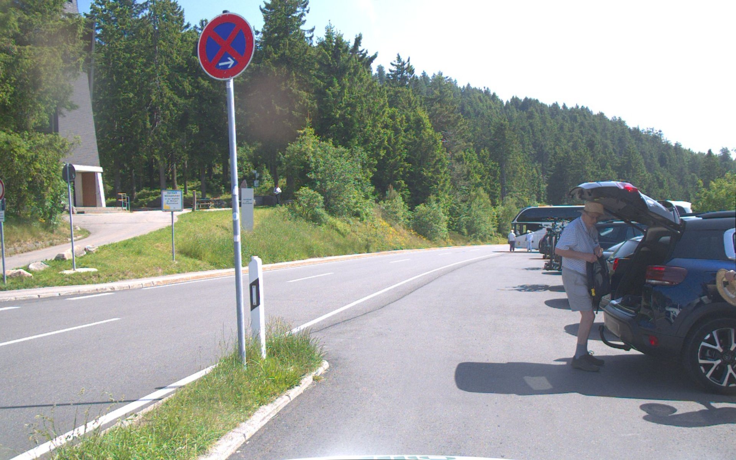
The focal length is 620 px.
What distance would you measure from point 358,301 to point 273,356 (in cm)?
684

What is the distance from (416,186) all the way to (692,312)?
70.7 metres

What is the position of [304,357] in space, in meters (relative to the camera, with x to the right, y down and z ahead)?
(-0.72, 1.29, 6.39)

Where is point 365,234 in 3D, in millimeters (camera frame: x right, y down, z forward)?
(-689, 605, 51302)

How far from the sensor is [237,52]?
18.5ft

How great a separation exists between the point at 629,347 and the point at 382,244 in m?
44.4

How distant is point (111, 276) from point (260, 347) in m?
16.1

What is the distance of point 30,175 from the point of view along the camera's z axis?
24584 mm

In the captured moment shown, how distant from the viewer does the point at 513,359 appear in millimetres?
7160

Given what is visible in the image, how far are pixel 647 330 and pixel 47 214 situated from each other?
28.8 m

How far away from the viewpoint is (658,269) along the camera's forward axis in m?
6.03

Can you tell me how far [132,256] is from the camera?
75.6 ft

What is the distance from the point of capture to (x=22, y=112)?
84.8 feet

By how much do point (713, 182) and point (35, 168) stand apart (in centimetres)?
3378

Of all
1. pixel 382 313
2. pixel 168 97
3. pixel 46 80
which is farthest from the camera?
pixel 168 97

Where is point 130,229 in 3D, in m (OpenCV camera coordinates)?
(-12.94, 0.16, 32.92)

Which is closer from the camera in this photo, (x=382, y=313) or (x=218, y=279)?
(x=382, y=313)

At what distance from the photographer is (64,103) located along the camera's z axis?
28.3 meters

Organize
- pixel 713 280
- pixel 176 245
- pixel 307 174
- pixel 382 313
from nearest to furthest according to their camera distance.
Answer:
pixel 713 280 → pixel 382 313 → pixel 176 245 → pixel 307 174

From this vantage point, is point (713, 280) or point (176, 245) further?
point (176, 245)

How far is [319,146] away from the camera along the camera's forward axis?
49.5 meters

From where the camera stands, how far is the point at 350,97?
58.1m

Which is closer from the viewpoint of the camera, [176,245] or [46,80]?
[46,80]
